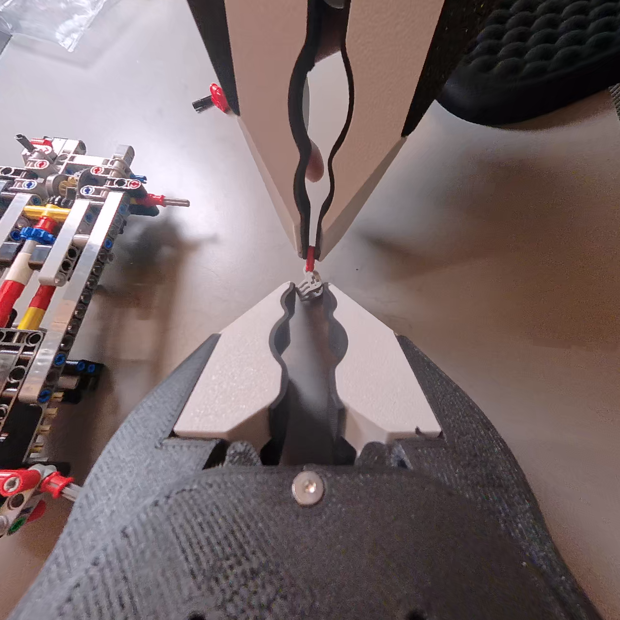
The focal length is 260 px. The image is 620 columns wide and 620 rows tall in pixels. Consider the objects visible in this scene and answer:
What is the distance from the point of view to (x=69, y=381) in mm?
141

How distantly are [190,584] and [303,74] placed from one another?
0.14 m

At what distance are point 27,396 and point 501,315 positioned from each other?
0.23 m

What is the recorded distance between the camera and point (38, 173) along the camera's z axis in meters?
0.16

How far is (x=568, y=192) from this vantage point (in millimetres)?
157

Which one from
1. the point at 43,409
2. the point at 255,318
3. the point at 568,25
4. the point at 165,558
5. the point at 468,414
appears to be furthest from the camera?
the point at 568,25

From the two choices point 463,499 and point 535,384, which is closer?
point 463,499

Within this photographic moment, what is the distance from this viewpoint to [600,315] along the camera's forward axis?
134mm

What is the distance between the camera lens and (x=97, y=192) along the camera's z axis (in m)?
0.15

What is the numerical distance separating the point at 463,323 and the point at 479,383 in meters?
0.03

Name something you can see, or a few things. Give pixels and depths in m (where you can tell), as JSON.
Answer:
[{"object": "black mesh cushion", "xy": [536, 60]}, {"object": "red pin", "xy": [311, 257], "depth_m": 0.136}, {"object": "half-built car chassis", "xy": [57, 261], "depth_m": 0.134}, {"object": "clear plastic bag", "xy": [50, 23]}, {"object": "small grey connector", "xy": [311, 287], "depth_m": 0.144}]

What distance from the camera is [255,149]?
9.9 cm

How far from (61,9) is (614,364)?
0.54m

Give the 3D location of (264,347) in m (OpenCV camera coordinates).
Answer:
(-0.016, 0.013, 0.090)

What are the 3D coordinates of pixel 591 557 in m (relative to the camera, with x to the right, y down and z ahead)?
(0.116, 0.102, 0.107)

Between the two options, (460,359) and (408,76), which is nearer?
(408,76)

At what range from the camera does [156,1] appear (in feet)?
0.93

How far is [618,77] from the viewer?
16.9 centimetres
